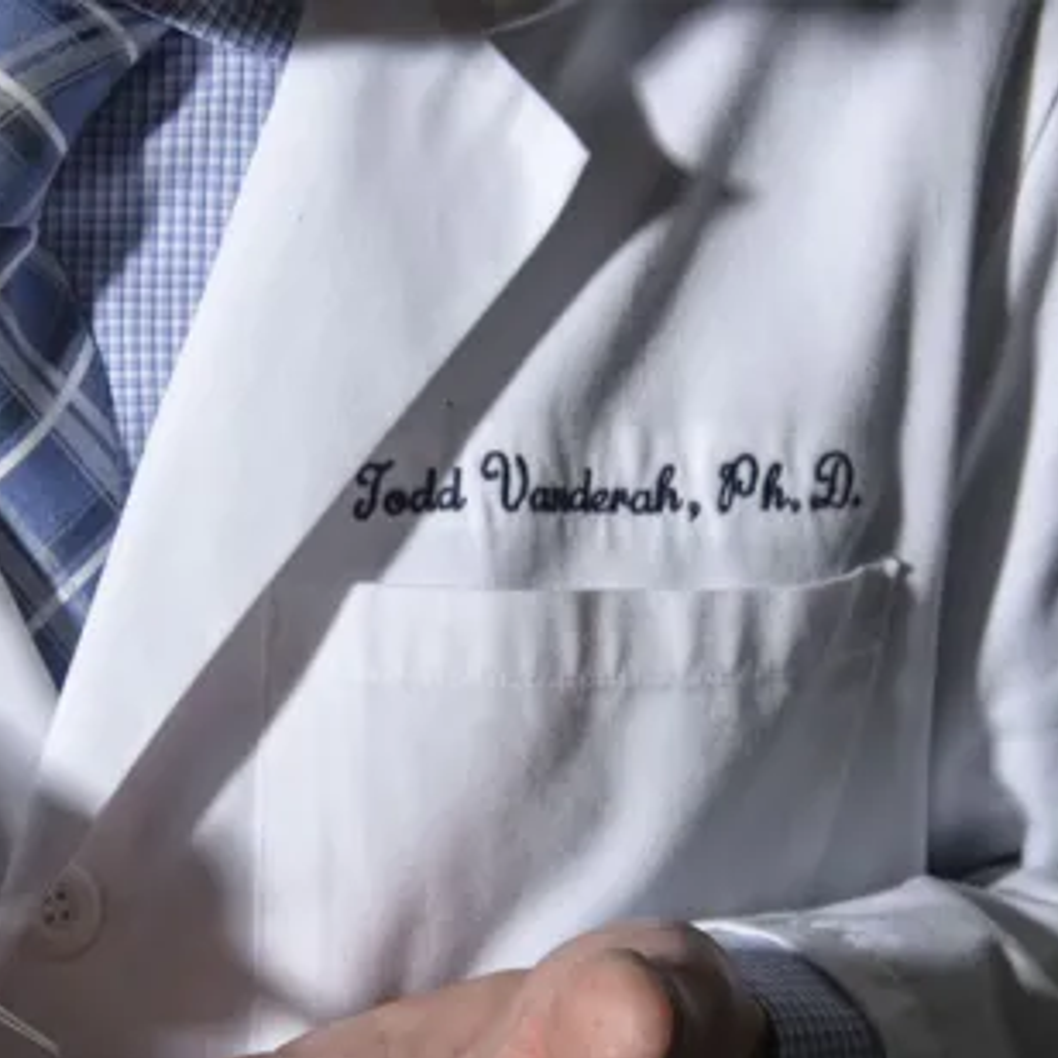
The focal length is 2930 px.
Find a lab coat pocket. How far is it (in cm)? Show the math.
Location: (551, 771)
Opposite edges: (262, 839), (881, 681)
Size in the image = sqrt((881 - 262)^2 + (839 - 681)^2) = 639 px
Physical size: about 12.7 cm
Depth = focal length * physical size / size in the image = 2930 * 12.7 / 639 = 58.2 cm
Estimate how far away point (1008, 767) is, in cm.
62.6
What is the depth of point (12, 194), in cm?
56.1
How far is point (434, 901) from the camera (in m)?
0.580
